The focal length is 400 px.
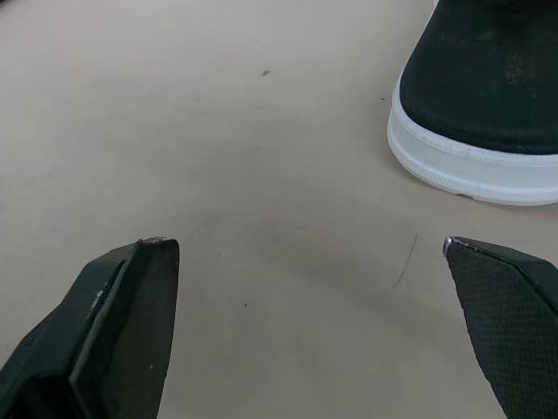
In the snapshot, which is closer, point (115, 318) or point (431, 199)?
point (115, 318)

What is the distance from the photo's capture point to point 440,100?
0.464ft

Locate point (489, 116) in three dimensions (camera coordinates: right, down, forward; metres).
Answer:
(0.069, -0.031, 0.133)

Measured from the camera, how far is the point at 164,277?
0.085m

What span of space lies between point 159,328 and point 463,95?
12.4 centimetres

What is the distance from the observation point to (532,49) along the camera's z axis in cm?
14.3

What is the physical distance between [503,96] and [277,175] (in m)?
0.082

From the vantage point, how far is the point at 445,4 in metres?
0.168

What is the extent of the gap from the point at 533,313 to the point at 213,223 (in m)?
0.100

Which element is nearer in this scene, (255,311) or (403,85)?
(255,311)

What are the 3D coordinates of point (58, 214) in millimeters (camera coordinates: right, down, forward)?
(-85, 2, 155)

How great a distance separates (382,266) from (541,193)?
0.057 meters

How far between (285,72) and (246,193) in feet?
0.236

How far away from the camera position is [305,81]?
0.595 feet

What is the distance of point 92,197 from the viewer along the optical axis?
0.158 meters

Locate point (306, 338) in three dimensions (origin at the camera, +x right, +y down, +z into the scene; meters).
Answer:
(0.007, 0.033, 0.102)

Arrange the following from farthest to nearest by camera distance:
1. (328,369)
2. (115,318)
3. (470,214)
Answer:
(470,214)
(328,369)
(115,318)

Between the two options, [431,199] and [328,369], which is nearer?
[328,369]

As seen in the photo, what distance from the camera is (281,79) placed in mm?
186

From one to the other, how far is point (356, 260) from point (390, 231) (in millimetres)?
16

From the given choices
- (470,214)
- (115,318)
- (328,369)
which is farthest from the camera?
(470,214)

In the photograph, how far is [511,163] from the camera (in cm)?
12.6

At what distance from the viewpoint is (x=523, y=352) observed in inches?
2.74
